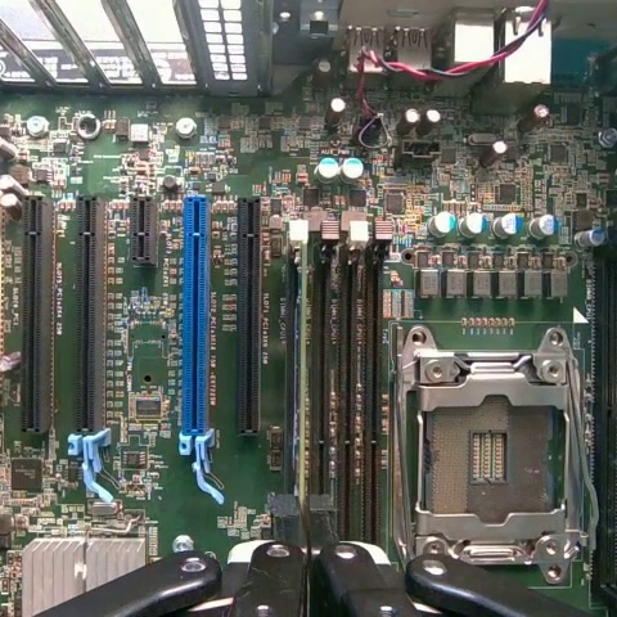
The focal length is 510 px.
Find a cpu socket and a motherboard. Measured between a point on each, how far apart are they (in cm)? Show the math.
Cpu socket: pixel (486, 433), depth ≈ 20.1 cm
Motherboard: pixel (199, 315), depth ≈ 19.4 cm
Gap in the image plane ≈ 12.2 cm
Depth gap = 20.1 - 19.4 = 0.7 cm
Total distance = √(gap in the image plane² + depth gap²) = √(12.2² + 0.7²) = 12.2 cm
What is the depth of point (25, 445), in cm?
19.8
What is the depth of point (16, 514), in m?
0.198
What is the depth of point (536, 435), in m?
0.202
